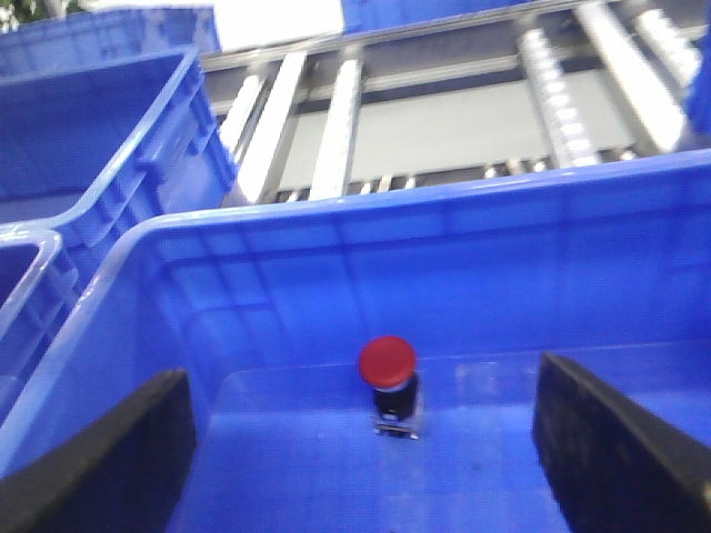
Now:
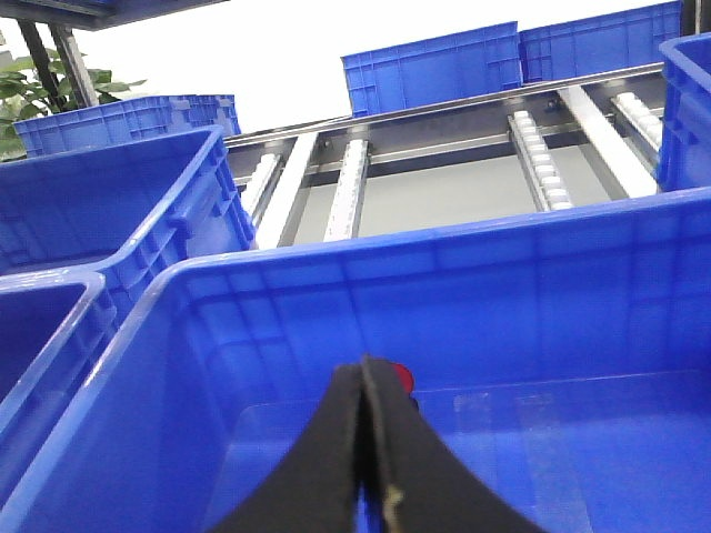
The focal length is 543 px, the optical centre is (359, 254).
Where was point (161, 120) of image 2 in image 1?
[134, 36]
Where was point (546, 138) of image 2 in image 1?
[559, 62]
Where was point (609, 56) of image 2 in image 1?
out of view
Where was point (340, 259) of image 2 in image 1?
[335, 220]
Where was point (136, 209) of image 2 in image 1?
[105, 143]
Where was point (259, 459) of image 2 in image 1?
[246, 431]
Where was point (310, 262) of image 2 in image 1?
[299, 223]
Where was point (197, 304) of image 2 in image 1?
[169, 268]
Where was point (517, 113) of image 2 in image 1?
[527, 35]
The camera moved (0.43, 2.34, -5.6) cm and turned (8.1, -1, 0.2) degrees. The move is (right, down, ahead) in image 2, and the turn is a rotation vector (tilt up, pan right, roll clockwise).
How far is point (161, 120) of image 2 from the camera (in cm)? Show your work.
Match in image 1: (134, 36)
Lens distortion: small
Corrected for the turn = (134, 36) rotated by (-8.1, 1, -0.2) degrees = (154, 123)
Disparity in x = 154 - 161 = -7 px, too small to triangulate
Depth by eye ≈ 144.3 cm
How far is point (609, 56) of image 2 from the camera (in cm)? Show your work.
Match in image 1: out of view, so can't triangulate
Depth by eye ≈ 145.9 cm
